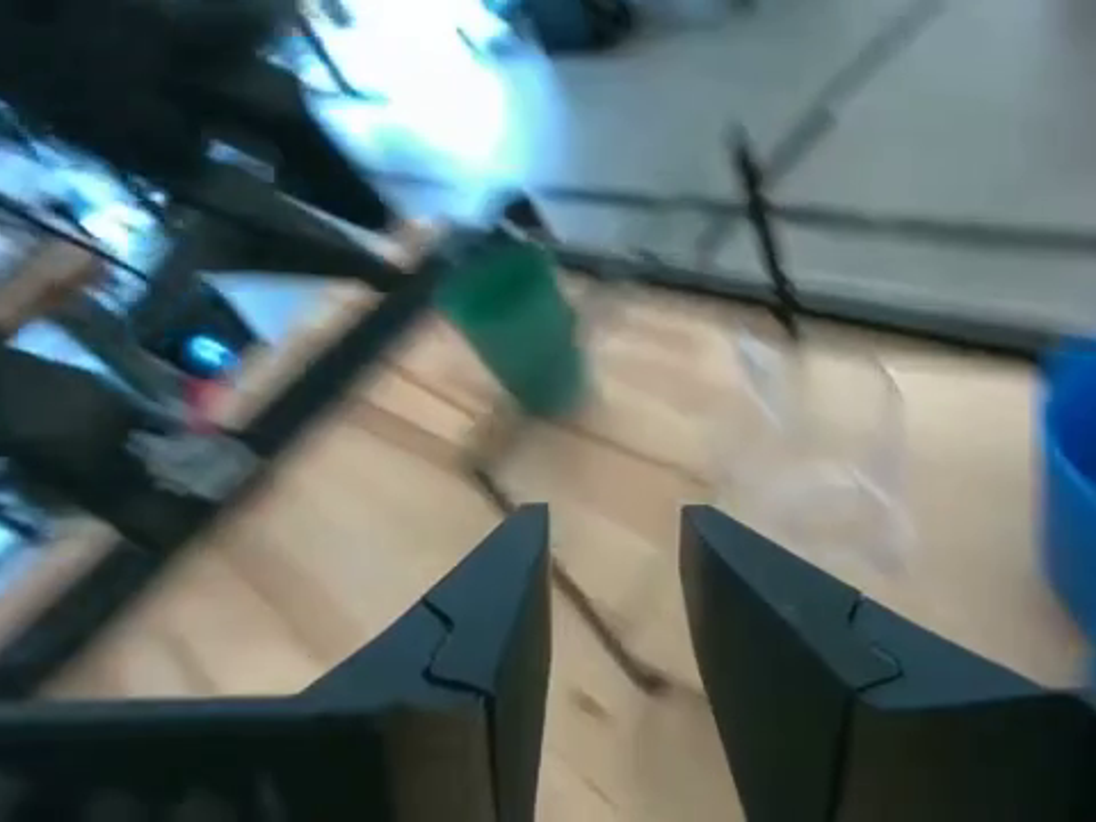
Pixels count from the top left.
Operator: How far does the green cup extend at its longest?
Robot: 12.4 cm
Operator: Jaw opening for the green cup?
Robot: 6.6 cm
